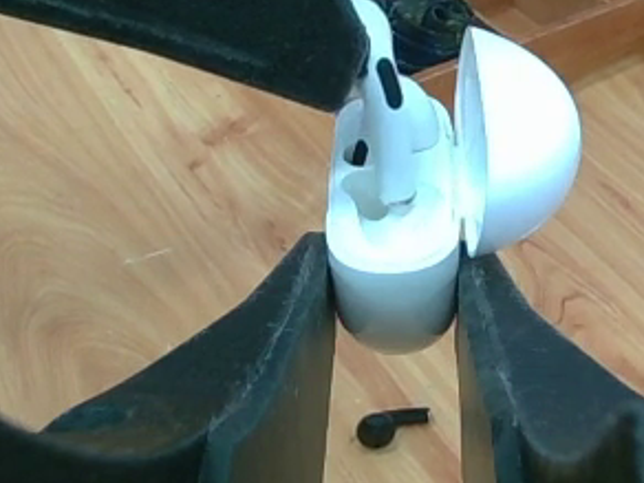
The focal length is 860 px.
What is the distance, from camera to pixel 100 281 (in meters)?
0.407

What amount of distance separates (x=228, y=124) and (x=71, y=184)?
89mm

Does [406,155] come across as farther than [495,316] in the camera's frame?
Yes

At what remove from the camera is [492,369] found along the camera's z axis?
0.091 metres

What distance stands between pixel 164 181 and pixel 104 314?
87 millimetres

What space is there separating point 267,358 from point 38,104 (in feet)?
1.426

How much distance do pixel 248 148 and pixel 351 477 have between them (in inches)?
7.86

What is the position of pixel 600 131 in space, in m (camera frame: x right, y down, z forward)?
(0.165, -0.065, 0.491)

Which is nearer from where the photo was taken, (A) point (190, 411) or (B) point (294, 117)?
(A) point (190, 411)

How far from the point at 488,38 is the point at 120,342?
0.922ft

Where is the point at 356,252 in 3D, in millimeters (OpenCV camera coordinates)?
(5, 1, 126)

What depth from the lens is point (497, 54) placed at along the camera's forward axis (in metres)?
0.133

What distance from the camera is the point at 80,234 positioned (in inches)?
16.76

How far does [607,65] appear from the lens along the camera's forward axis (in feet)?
1.752

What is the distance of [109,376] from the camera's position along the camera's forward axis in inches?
14.65

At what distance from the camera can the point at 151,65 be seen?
52.1 cm

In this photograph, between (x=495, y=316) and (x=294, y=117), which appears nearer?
(x=495, y=316)

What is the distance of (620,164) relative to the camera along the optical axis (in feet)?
1.550

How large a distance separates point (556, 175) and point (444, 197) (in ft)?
0.058

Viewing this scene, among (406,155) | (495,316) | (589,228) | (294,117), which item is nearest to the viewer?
(495,316)

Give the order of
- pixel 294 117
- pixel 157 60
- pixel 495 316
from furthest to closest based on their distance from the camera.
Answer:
pixel 157 60 > pixel 294 117 > pixel 495 316

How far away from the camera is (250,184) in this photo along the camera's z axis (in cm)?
45.3

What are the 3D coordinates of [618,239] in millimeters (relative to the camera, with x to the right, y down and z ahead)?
(153, -1, 430)
